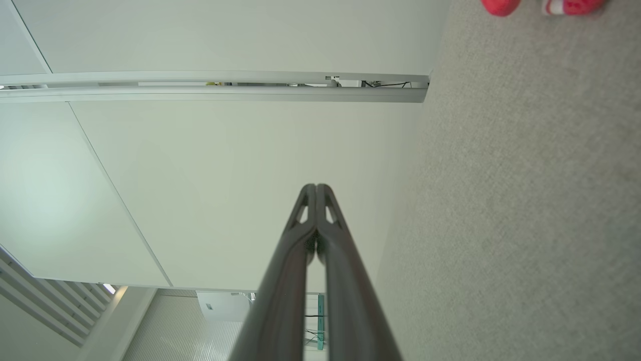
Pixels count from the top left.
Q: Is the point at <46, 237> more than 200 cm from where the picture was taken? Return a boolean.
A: False
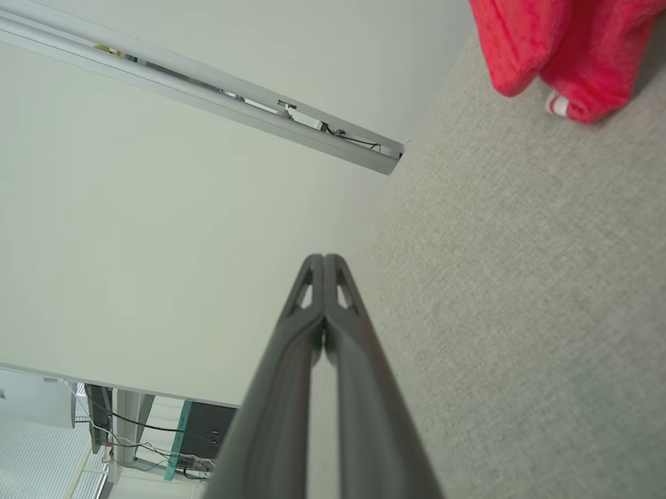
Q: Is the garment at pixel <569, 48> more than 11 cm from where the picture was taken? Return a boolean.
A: True
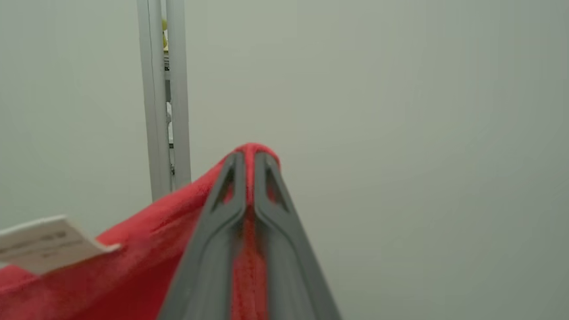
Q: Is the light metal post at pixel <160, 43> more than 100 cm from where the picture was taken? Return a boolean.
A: False
